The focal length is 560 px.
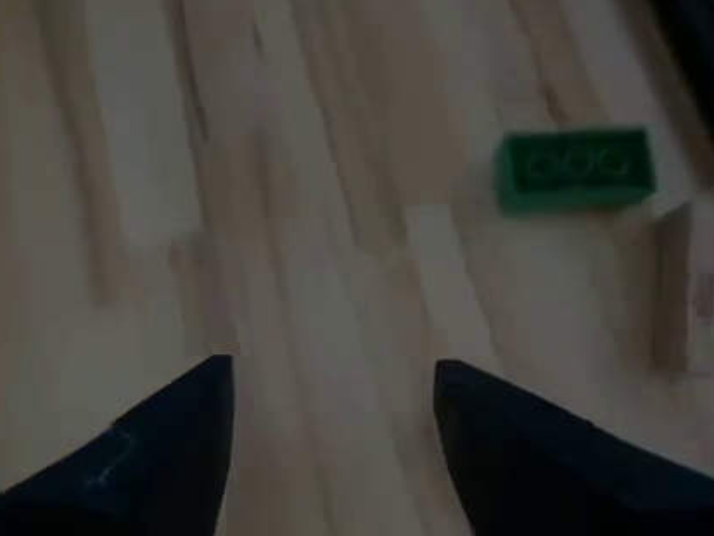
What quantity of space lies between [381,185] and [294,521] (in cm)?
16.7

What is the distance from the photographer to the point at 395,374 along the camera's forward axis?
0.27m

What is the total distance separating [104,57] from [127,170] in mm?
74

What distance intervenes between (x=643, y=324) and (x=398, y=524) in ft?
0.47

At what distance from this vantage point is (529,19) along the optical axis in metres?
0.32

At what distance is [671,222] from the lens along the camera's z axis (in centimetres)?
28.3

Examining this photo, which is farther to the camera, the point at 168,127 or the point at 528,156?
the point at 168,127

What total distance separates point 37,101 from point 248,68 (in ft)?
0.41

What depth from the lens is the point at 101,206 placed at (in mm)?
288

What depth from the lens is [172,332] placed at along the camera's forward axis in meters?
0.27

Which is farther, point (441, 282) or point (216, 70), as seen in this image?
point (216, 70)

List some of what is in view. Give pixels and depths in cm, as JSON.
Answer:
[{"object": "green block", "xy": [576, 165], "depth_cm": 27.6}]

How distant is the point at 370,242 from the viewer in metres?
0.28

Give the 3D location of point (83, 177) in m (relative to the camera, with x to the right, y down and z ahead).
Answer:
(-0.149, -0.050, 0.292)

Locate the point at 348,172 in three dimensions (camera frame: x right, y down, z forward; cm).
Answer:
(-0.5, -4.9, 29.4)

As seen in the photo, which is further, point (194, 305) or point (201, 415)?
point (194, 305)

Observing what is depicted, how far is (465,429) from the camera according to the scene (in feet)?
0.31

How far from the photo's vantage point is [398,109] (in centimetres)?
30.3
